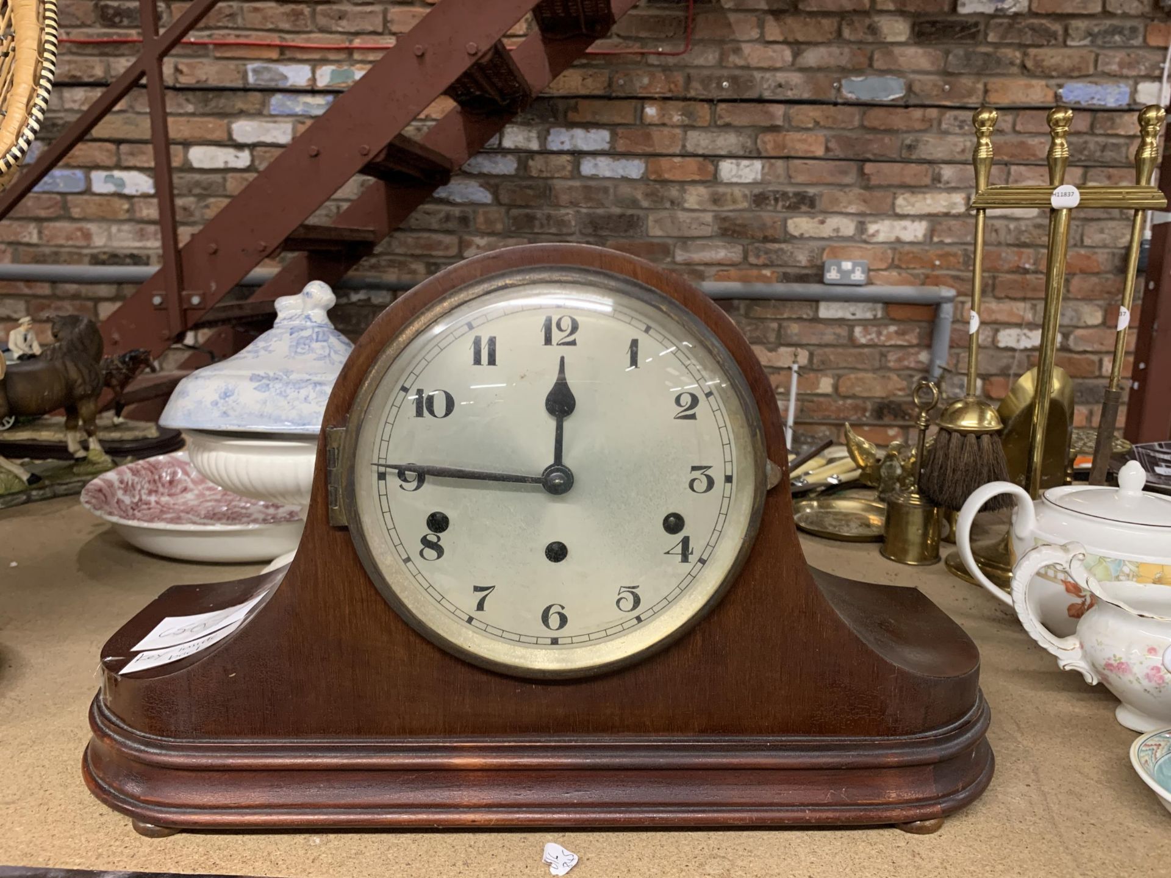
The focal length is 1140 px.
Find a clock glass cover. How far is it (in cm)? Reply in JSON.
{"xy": [554, 471], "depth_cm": 57.2}
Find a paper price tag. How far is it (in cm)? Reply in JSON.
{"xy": [193, 625], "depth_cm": 64.4}
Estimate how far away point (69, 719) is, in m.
0.67
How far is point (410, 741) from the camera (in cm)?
58.4
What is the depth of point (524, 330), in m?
0.57
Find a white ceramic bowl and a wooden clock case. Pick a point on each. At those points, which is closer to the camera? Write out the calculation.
White ceramic bowl: at (189, 513), depth: about 96.2 cm
Wooden clock case: at (533, 744), depth: about 58.4 cm
Depths: 58.4 < 96.2
Closer to the camera: wooden clock case
